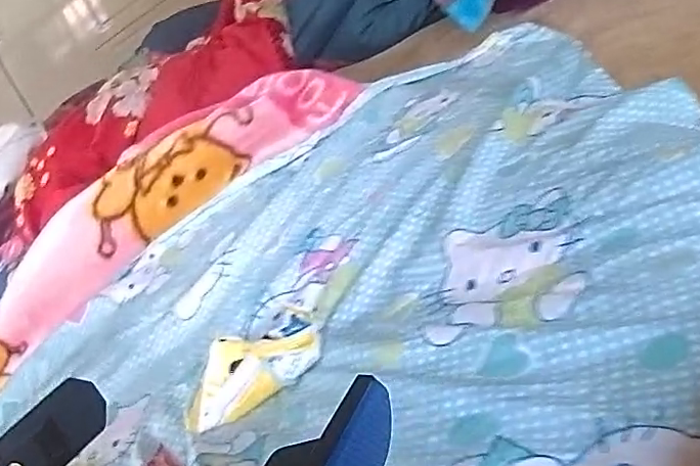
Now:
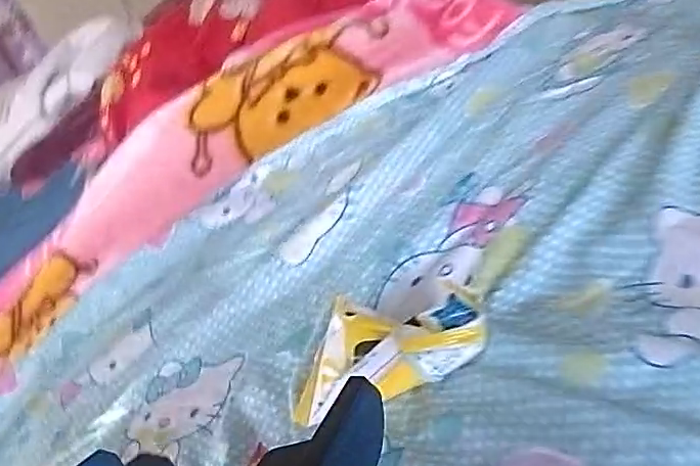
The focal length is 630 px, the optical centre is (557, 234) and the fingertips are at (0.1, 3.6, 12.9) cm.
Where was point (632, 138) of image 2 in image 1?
[437, 182]
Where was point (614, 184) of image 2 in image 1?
[420, 220]
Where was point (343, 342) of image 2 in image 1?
[219, 365]
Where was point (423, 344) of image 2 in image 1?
[269, 350]
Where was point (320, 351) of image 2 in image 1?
[204, 375]
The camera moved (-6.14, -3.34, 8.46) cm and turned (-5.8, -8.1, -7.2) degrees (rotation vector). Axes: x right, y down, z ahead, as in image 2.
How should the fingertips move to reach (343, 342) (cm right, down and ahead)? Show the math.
In image 1: (219, 365)
Lens distortion: too large to triangulate
Estimated depth ≈ 30.8 cm
Right of the camera ≈ -11.1 cm
Down from the camera ≈ 5.6 cm
Offset = (right, down, depth) - fingertips = (-11.1, 5.6, 30.8) - (0.1, 3.6, 12.9) = (-11.2, 2.0, 17.9) cm
Is that point where the fingertips would close? no
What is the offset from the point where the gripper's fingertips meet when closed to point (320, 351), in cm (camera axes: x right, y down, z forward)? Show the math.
In image 1: (204, 375)
Lens distortion: too large to triangulate
Estimated depth ≈ 31.4 cm
Right of the camera ≈ -12.6 cm
Down from the camera ≈ 6.2 cm
Offset = (right, down, depth) - fingertips = (-12.6, 6.2, 31.4) - (0.1, 3.6, 12.9) = (-12.7, 2.6, 18.5) cm
Is that point where the fingertips would close? no
